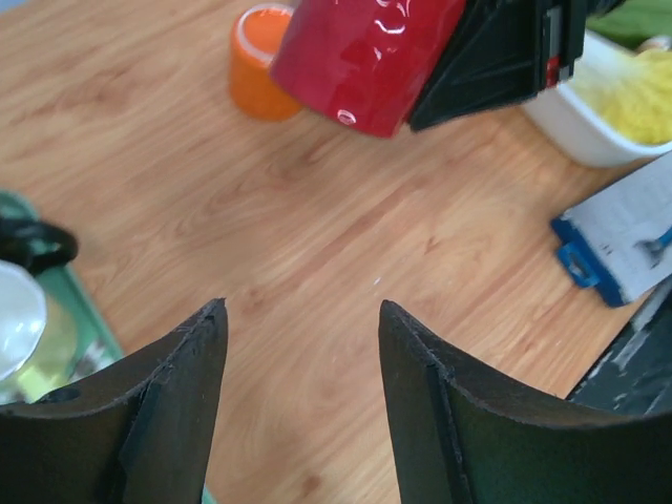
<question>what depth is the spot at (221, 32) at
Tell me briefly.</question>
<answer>The spot at (221, 32) has a depth from the camera of 20.8 in.</answer>
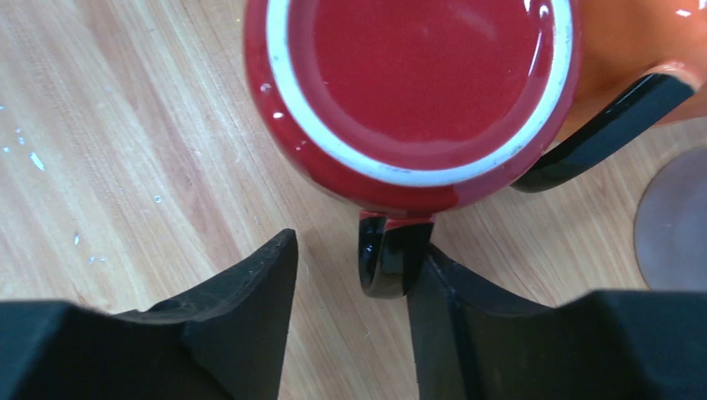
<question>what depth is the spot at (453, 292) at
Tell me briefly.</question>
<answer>The spot at (453, 292) has a depth from the camera of 3.3 in.</answer>
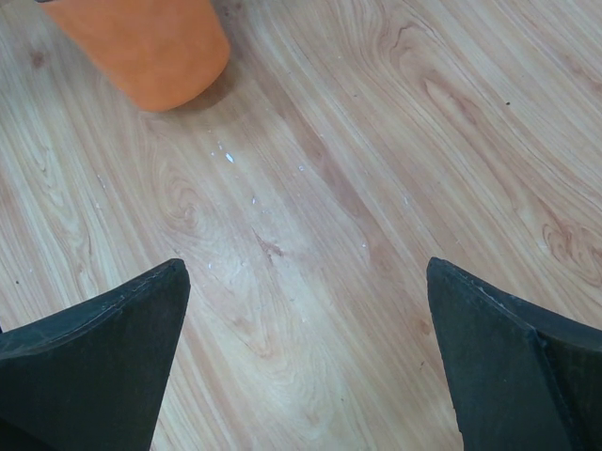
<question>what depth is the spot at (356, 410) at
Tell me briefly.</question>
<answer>The spot at (356, 410) has a depth from the camera of 9.7 in.</answer>
